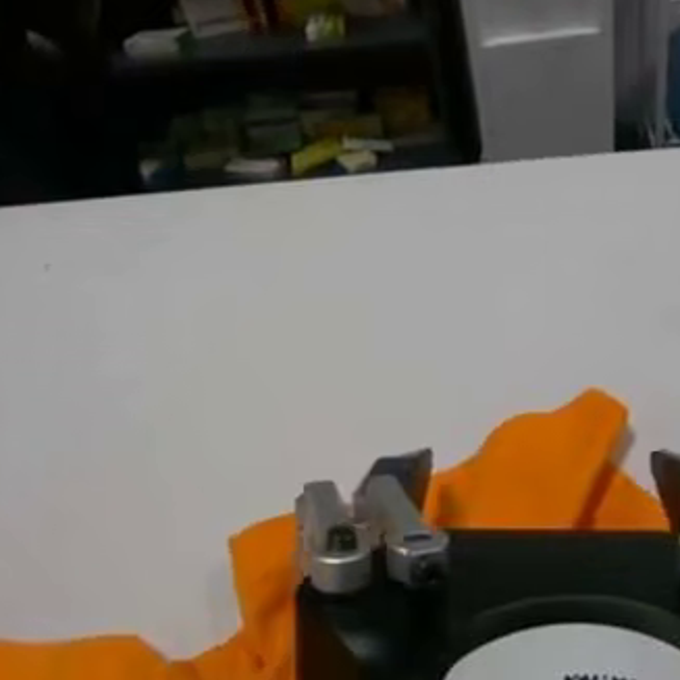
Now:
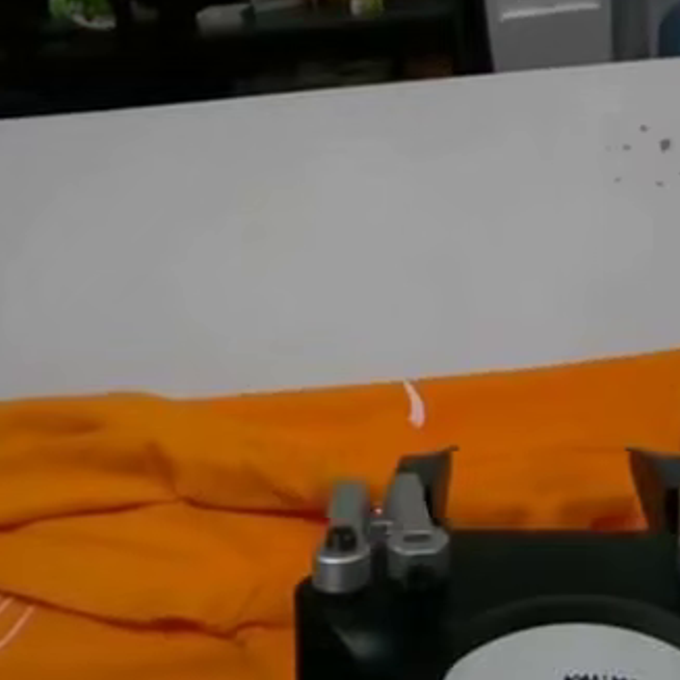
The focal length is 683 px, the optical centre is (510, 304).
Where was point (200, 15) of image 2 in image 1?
[129, 42]
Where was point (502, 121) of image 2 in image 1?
[525, 266]
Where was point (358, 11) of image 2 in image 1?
[315, 37]
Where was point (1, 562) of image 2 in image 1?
out of view
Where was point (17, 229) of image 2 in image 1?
out of view
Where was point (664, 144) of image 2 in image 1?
out of view
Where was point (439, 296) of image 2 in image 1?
out of view
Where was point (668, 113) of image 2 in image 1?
out of view
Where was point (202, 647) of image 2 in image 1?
out of view
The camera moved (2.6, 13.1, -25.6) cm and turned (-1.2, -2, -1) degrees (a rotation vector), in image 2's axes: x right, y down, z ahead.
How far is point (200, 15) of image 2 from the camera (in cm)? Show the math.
Same point in image 1: (129, 42)
Lens distortion: small
Without the rotation = (129, 42) rotated by (1.2, 2, 1) degrees = (161, 24)
Disparity in x = 161 − 200 = -39 px
Pixels from centre = 161 − 510 = -349 px
Depth = (focal length × move right − pixels from centre × move ahead) / disparity = (683 × 2.6 − (-349) × (-25.6)) / (-39) = (1775.8 − 8934.4) / (-39) = -7158.6 / (-39) = 183.6 cm
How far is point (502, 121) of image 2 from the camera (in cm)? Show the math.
Same point in image 1: (525, 266)
Lens distortion: small
Without the rotation = (525, 266) rotated by (1.2, 2, 1) degrees = (550, 252)
Disparity in y = 252 − 121 = 131 px
Pixels from centre = 252 − 304 = -52 px
Depth = (focal length × move down − pixels from centre × move ahead) / disparity = (683 × 13.1 − (-52) × (-25.6)) / 131 = (8947.3 − 1331.2) / 131 = 7616.1 / 131 = 58.1 cm
